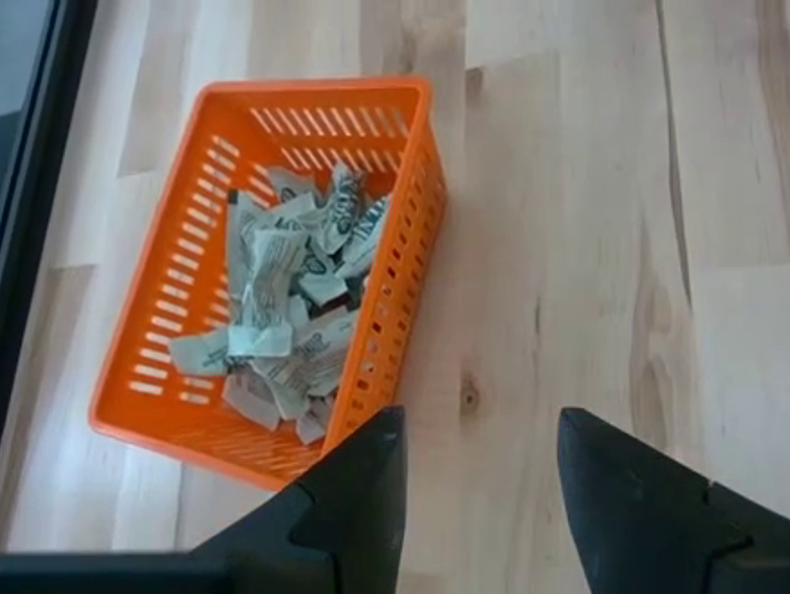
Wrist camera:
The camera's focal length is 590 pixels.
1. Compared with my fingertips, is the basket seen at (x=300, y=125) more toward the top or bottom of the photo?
top
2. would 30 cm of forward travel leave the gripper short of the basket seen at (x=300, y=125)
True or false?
false
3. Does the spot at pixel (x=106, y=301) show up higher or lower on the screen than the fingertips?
higher
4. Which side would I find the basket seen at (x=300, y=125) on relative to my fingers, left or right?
left
